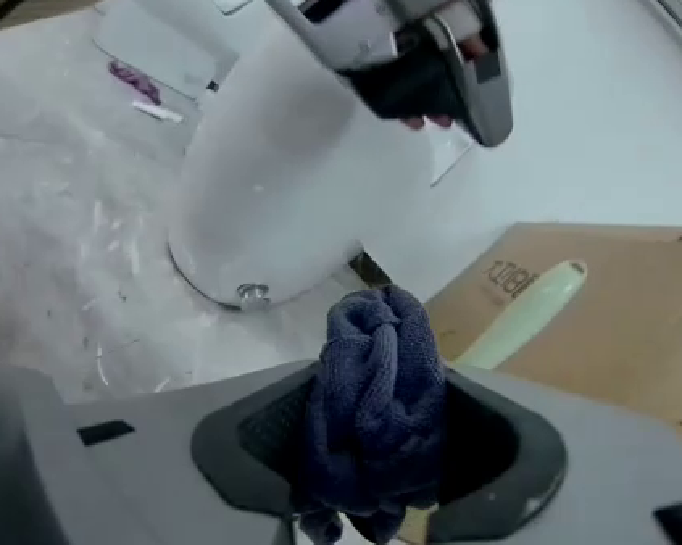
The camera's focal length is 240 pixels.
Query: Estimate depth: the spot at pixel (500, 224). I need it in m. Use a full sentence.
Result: Seen from the camera, the spot at pixel (500, 224) lies at a depth of 0.829 m.
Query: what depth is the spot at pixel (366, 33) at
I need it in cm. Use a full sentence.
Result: From where the picture was taken, the spot at pixel (366, 33) is about 9.0 cm away.
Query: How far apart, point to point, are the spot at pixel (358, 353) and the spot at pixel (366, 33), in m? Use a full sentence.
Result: The Euclidean distance from the spot at pixel (358, 353) to the spot at pixel (366, 33) measures 0.155 m.
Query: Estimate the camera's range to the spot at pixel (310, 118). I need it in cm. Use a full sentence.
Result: The estimated depth of the spot at pixel (310, 118) from the camera is 22.9 cm.
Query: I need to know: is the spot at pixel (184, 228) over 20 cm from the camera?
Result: yes
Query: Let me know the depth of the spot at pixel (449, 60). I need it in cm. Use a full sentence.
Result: The z-distance from the camera to the spot at pixel (449, 60) is 10.3 cm.
